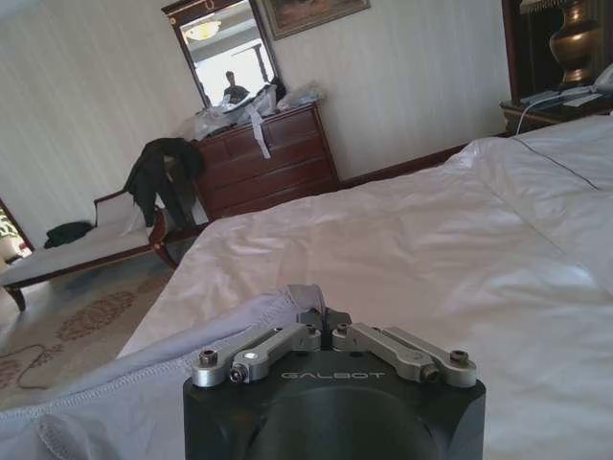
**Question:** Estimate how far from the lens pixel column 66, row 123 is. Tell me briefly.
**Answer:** The camera is 3.45 meters from pixel column 66, row 123.

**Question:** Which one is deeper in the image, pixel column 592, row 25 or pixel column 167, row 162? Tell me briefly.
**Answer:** Pixel column 167, row 162 is farther.

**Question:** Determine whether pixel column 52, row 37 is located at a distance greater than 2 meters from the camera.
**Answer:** yes

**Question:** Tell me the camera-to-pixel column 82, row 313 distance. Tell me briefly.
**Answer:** Looks like 2.87 meters.

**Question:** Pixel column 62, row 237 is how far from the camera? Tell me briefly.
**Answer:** About 3.61 meters from the camera.

